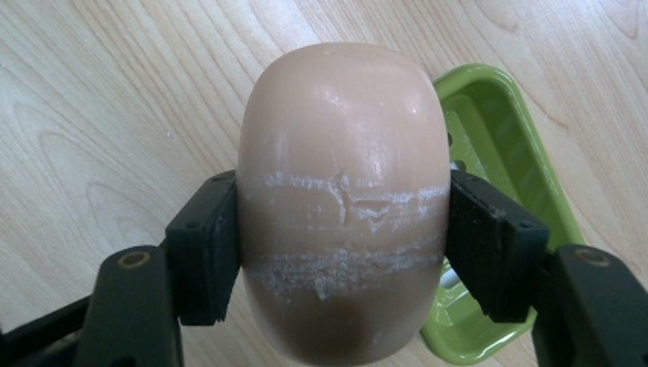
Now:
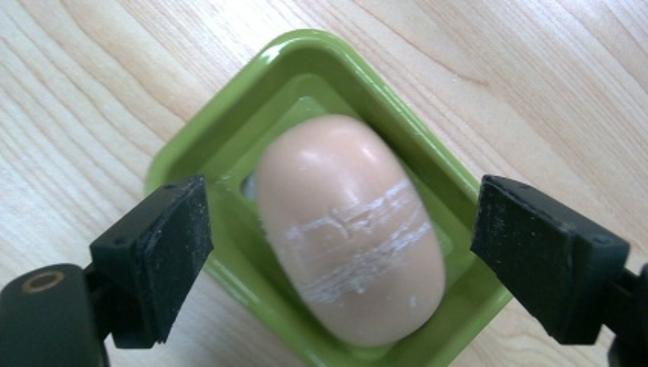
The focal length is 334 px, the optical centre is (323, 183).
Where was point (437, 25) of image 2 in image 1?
[542, 71]
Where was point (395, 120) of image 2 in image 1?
[520, 154]
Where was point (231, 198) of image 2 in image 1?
hidden
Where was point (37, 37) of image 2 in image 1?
[216, 17]
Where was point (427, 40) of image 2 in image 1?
[532, 82]
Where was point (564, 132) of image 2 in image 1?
[612, 175]
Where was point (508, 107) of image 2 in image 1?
[577, 149]
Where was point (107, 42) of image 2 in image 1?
[277, 32]
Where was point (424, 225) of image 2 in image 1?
moved
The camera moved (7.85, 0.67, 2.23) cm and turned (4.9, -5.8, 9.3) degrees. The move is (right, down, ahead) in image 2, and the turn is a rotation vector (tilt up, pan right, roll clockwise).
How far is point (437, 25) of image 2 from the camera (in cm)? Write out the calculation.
In image 1: (542, 71)
Lens distortion: small
Corrected for the turn = (542, 71) rotated by (-4.9, 5.8, -9.3) degrees = (566, 57)
Parallax in x = 566 - 437 = 129 px
Pixels from centre = 566 - 323 = 243 px
Depth = (focal length * move right - pixels from centre * move ahead) / parallax = (334 * 7.85 - 243 * 2.23) / 129 = (2621.9 - 541.89) / 129 = 2080.01 / 129 = 16.1 cm
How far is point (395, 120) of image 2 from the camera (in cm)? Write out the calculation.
In image 1: (520, 154)
Lens distortion: small
Corrected for the turn = (520, 154) rotated by (-4.9, 5.8, -9.3) degrees = (561, 145)
Parallax in x = 561 - 395 = 166 px
Pixels from centre = 561 - 323 = 238 px
Depth = (focal length * move right - pixels from centre * move ahead) / parallax = (334 * 7.85 - 238 * 2.23) / 166 = (2621.9 - 530.74) / 166 = 2091.16 / 166 = 12.6 cm
